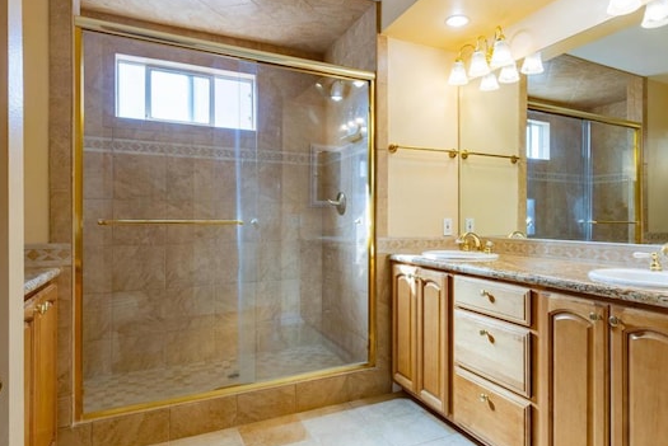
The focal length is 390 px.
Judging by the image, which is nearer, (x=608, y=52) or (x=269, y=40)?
(x=608, y=52)

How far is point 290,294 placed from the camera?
123 inches

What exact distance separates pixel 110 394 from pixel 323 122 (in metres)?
2.27

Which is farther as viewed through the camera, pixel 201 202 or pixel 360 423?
pixel 201 202

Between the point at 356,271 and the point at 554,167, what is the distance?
1.36 metres

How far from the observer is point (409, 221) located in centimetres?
251

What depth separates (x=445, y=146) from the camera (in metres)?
2.61

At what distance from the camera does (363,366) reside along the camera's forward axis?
242 cm

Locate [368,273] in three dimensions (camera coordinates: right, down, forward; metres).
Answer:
(0.22, 0.33, 2.48)

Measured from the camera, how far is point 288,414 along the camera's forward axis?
2.18 m

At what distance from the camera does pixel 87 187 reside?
2573 millimetres

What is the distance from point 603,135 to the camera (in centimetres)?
188

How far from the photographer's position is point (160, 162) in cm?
285

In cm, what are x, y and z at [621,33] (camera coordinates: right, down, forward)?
(133, -88, 177)

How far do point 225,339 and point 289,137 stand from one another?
5.36 ft

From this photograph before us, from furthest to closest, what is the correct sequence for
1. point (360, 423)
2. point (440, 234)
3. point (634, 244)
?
point (440, 234), point (360, 423), point (634, 244)

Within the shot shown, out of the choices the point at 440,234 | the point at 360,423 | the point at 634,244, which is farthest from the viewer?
the point at 440,234

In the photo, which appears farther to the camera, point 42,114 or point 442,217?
point 442,217

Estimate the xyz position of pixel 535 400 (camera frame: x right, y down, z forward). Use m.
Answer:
(0.78, 0.69, 1.47)

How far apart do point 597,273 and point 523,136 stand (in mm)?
1174

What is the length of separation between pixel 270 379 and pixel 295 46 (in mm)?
2463

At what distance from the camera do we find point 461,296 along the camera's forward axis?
1.84 m

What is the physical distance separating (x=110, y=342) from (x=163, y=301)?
42cm
